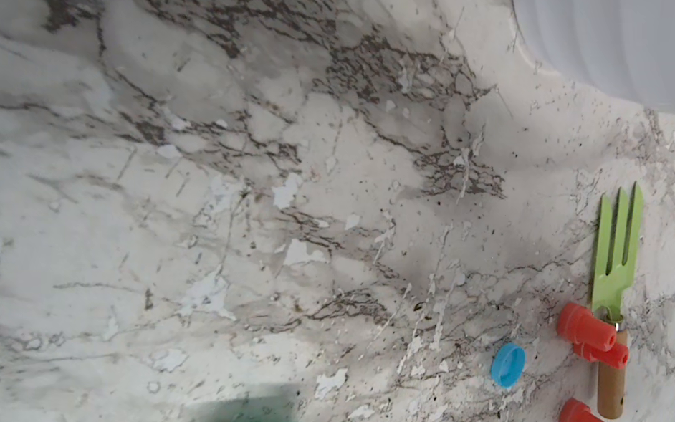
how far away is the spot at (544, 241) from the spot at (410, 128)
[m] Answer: 0.135m
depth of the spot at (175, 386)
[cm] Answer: 18.9cm
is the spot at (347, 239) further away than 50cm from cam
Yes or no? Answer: no
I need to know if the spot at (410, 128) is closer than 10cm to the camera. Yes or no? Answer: no
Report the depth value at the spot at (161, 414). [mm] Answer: 188mm
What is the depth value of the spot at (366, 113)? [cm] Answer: 20.1cm
